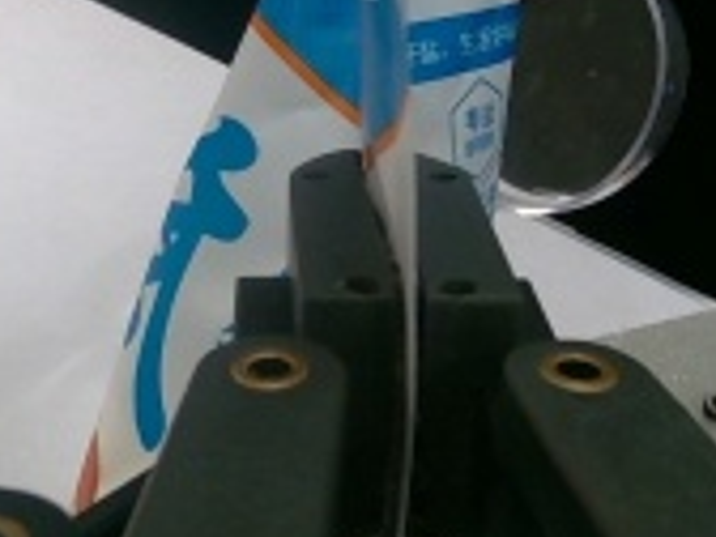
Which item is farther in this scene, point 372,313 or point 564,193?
point 564,193

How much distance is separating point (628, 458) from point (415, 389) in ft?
0.082

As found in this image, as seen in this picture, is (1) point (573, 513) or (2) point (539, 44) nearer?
(1) point (573, 513)

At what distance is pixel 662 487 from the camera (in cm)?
6.5

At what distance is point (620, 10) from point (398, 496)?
0.672ft

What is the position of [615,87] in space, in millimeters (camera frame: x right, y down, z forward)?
(72, -51, 262)

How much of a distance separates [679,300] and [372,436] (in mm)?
418

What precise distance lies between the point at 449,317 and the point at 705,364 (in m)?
0.075

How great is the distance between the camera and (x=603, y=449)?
2.70 inches

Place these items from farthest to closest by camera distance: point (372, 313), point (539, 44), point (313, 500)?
point (539, 44) → point (372, 313) → point (313, 500)

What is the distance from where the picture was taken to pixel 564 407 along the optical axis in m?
0.073

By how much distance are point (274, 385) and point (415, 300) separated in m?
0.020

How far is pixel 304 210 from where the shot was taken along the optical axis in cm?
10.2

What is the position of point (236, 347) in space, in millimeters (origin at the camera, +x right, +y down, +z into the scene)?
(-11, 7, 80)

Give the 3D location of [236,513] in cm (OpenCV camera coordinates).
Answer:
(-0.8, 1.6, 6.1)

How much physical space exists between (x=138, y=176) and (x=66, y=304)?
93mm

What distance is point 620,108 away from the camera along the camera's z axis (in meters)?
0.260

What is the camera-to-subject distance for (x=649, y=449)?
0.069 m

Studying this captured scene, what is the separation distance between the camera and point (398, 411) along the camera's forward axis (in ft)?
0.291

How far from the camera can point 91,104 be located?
456mm

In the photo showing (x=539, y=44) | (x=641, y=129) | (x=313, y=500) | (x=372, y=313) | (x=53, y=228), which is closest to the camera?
(x=313, y=500)

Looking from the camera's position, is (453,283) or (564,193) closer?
(453,283)

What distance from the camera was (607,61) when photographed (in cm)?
26.5
